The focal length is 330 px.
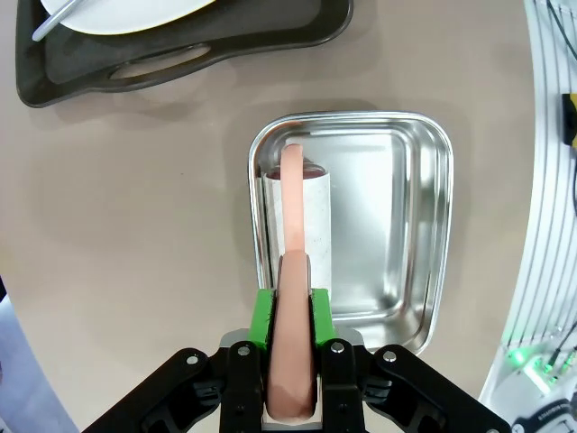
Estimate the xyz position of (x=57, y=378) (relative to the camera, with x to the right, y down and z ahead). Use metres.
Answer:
(-0.326, 0.221, 0.344)

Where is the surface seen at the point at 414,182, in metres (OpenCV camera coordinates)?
(0.098, -0.030, 0.239)

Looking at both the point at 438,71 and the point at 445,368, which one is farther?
the point at 445,368

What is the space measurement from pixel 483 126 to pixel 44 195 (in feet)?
1.337

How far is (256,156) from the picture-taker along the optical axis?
0.190 metres

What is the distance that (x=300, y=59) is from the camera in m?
0.223

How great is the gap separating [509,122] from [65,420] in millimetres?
2745

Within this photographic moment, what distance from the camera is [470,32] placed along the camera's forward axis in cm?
20.5

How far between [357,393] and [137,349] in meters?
0.305

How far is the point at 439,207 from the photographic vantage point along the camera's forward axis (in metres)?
0.206

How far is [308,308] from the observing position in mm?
134

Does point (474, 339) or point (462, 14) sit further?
point (474, 339)

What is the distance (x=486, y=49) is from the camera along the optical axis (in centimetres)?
20.8

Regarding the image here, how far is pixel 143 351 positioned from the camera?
1.021 feet

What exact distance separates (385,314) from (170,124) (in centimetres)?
24.3

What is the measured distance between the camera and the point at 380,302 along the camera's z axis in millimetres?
279

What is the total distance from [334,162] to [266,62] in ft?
0.302

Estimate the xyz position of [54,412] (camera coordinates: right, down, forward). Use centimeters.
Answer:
(-167.9, 137.6, 163.5)

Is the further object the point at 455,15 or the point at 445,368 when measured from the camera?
the point at 445,368

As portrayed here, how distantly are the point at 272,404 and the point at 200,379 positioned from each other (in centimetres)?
2.5

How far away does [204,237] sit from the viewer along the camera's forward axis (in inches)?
10.55
